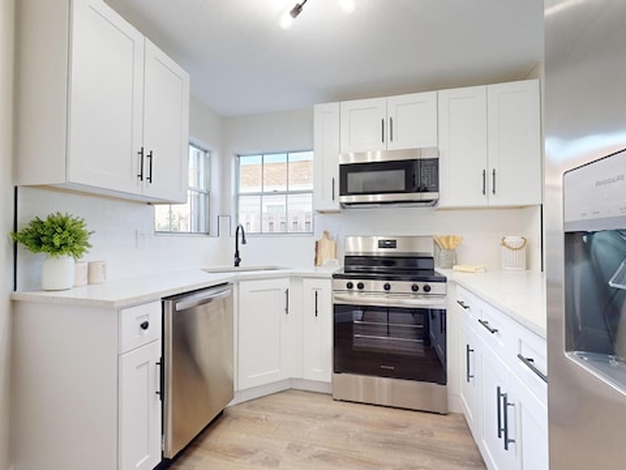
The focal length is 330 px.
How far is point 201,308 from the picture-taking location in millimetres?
1891

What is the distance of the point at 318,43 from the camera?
7.27ft

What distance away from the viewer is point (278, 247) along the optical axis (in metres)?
3.33

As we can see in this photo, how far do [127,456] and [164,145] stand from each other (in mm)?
1698

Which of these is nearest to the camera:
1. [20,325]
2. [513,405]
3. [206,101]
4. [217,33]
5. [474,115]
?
[513,405]

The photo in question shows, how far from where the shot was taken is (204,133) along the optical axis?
3135 mm

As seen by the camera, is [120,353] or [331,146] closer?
[120,353]

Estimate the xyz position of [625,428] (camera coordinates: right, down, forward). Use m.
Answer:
(0.43, 0.27, 0.47)

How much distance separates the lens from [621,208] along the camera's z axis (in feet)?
1.60

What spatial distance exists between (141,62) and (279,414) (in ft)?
7.86

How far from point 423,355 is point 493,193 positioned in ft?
4.46

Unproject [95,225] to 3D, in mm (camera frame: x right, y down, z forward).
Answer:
(-1304, -59, 1948)

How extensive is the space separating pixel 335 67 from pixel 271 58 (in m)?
0.49

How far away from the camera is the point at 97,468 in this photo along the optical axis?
137 cm

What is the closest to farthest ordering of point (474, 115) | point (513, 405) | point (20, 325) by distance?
point (513, 405) < point (20, 325) < point (474, 115)

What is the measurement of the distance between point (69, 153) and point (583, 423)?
1.92 m

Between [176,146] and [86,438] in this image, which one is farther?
[176,146]

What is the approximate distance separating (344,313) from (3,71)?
2340 millimetres

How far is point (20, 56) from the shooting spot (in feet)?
5.00

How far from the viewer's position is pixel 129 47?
1.80m

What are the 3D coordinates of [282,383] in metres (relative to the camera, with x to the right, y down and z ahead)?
(-0.25, 1.18, 2.63)

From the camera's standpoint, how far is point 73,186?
5.18ft

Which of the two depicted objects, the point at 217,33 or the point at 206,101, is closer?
the point at 217,33
